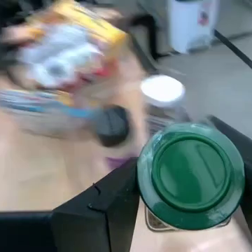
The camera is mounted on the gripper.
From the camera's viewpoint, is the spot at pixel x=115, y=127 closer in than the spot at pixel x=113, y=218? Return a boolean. false
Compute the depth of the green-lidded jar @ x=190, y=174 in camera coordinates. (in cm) about 8.7 centimeters
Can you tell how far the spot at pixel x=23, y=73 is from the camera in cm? about 38.2 centimeters
